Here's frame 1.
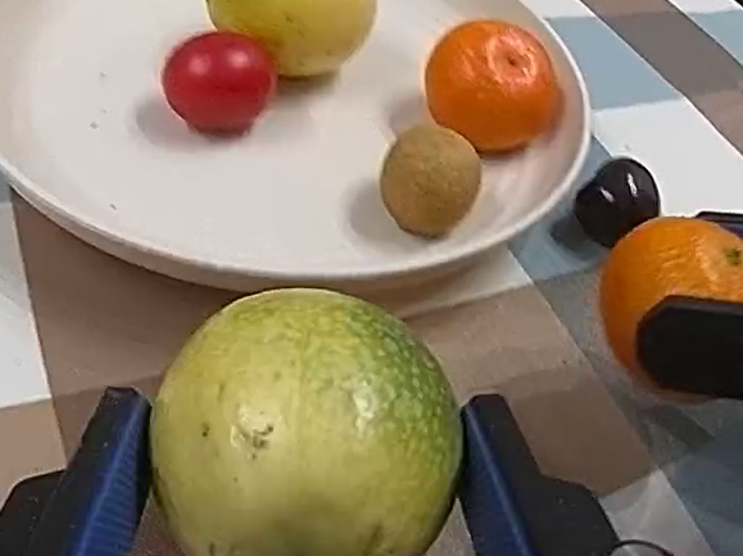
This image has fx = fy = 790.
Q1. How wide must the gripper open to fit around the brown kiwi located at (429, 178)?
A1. approx. 0.027 m

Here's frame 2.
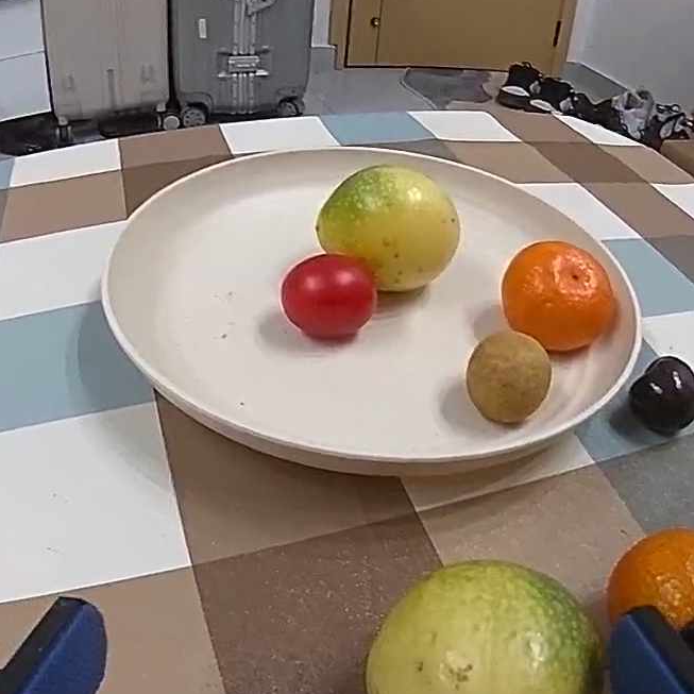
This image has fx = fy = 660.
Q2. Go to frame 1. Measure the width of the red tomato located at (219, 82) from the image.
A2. approx. 0.032 m

